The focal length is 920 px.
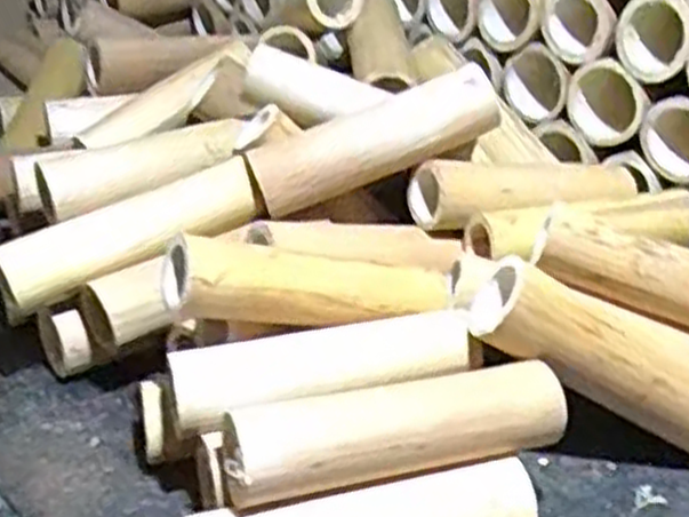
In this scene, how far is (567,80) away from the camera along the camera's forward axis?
0.750 m

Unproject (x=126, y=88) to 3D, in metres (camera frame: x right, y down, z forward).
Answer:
(-0.208, -0.162, 0.886)

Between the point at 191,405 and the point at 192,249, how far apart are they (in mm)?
84

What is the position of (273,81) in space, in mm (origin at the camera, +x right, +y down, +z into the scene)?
(-53, -132, 688)

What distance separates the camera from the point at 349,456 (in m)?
0.463

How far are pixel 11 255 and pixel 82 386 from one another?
100 millimetres

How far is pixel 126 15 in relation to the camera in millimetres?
1105

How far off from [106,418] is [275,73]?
276mm

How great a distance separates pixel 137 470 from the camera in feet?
1.832

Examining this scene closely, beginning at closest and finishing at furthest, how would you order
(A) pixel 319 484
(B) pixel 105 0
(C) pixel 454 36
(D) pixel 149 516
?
1. (A) pixel 319 484
2. (D) pixel 149 516
3. (C) pixel 454 36
4. (B) pixel 105 0

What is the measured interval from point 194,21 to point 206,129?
44.5 centimetres

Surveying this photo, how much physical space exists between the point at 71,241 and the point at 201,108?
9.45 inches

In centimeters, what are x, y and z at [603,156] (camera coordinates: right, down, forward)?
(21.4, -8.5, 75.0)

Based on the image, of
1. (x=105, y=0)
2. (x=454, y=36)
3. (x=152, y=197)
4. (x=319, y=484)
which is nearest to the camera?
(x=319, y=484)

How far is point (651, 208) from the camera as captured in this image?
68.7cm

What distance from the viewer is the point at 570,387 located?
52.8cm

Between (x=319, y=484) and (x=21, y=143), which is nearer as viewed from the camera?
(x=319, y=484)

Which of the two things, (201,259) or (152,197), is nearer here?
(201,259)

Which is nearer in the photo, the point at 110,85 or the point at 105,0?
the point at 110,85

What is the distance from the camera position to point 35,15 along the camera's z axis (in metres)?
1.300

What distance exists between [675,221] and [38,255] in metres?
0.458

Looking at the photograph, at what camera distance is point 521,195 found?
672mm

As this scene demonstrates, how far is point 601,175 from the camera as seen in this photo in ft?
2.280
